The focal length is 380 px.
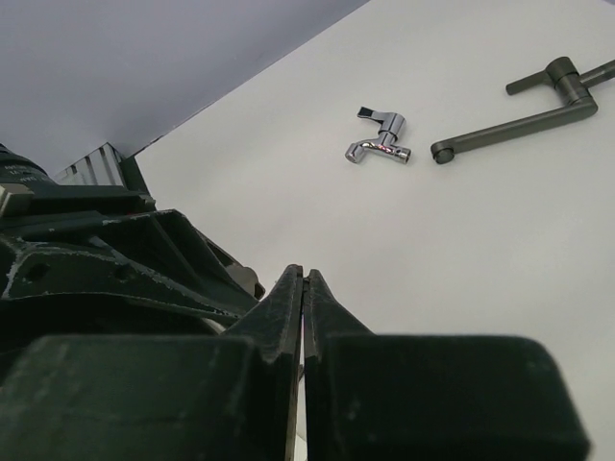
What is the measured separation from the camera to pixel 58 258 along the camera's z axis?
0.428 ft

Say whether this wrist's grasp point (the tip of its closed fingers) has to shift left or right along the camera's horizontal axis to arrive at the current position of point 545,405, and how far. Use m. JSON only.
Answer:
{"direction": "right", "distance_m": 0.022}

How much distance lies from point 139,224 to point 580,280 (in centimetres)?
41.4

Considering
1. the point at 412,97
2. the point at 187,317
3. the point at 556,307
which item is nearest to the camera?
the point at 187,317

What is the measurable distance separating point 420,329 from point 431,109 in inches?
11.91

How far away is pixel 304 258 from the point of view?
47.4 cm

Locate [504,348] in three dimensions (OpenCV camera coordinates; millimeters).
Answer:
(17, 10, 33)

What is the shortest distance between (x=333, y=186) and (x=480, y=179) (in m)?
0.183

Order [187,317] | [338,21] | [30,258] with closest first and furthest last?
[30,258] → [187,317] → [338,21]

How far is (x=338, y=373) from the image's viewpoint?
1.31 inches

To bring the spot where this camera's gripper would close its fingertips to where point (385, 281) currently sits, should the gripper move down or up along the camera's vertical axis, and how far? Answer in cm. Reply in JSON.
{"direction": "down", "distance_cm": 4.2}

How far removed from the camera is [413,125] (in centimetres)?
51.4

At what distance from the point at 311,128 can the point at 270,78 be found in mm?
144

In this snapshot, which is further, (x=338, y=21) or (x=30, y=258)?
(x=338, y=21)

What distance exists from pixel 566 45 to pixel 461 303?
0.390 metres

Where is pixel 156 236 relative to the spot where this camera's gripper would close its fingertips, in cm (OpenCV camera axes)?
(-7.4, -1.5, 4.0)

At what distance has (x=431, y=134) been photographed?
1.641 ft

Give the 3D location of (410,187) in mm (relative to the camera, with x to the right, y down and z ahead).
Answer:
(129, -53, 475)

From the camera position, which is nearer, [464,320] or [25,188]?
[25,188]

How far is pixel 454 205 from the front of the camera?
45.1 cm

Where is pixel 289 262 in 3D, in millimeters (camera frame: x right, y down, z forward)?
(-24, 41, 476)

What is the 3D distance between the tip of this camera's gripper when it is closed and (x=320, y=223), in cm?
34.1

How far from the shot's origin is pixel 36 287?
13.0 cm

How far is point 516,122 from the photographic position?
0.451 m

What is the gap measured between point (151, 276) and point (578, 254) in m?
0.419

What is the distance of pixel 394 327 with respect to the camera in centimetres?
40.9

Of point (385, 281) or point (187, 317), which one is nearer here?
point (187, 317)
